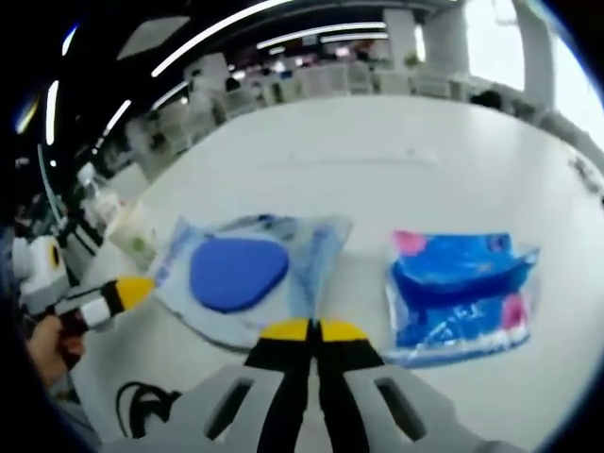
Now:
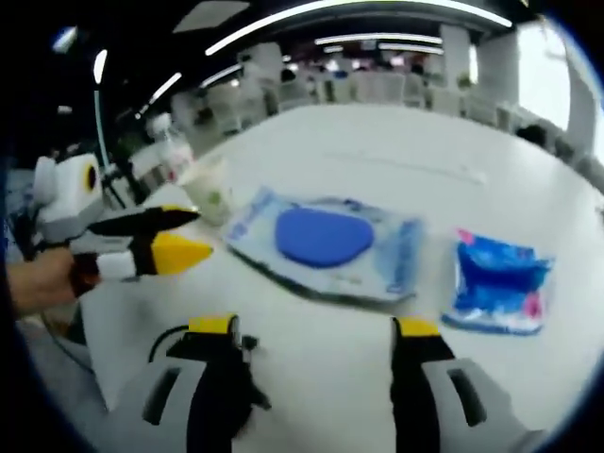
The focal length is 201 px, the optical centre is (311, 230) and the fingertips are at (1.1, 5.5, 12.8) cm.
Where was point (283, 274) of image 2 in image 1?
[194, 324]
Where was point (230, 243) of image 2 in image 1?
[154, 292]
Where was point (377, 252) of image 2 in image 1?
[291, 281]
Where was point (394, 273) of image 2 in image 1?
[305, 307]
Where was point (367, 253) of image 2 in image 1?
[281, 284]
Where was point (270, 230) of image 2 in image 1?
[186, 272]
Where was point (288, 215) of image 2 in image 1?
[201, 251]
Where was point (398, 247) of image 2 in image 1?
[308, 271]
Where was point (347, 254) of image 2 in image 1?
[259, 289]
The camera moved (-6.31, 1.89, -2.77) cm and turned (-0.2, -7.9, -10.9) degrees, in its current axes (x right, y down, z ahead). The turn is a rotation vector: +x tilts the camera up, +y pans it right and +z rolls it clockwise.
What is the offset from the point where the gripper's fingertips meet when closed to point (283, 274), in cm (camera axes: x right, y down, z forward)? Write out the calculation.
In image 1: (194, 324)
Lens distortion: too large to triangulate
Estimated depth ≈ 17.0 cm
Right of the camera = (x - centre x) · depth / focal length = (283 - 311) · 17.0 / 201 = -2.4 cm
Down from the camera = (y - centre y) · depth / focal length = (274 - 230) · 17.0 / 201 = 3.7 cm
Offset = (right, down, depth) - fingertips = (-2.4, 3.7, 17.0) - (1.1, 5.5, 12.8) = (-3.5, -1.8, 4.2) cm
If I closed now, would that point be between the fingertips? no
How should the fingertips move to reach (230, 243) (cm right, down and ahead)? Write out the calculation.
In image 1: (154, 292)
Lens distortion: too large to triangulate
Estimated depth ≈ 21.2 cm
Right of the camera ≈ -9.0 cm
Down from the camera ≈ 1.5 cm
Offset = (right, down, depth) - fingertips = (-9.0, 1.5, 21.2) - (1.1, 5.5, 12.8) = (-10.1, -4.0, 8.4) cm
If I closed now, would that point be between the fingertips? no
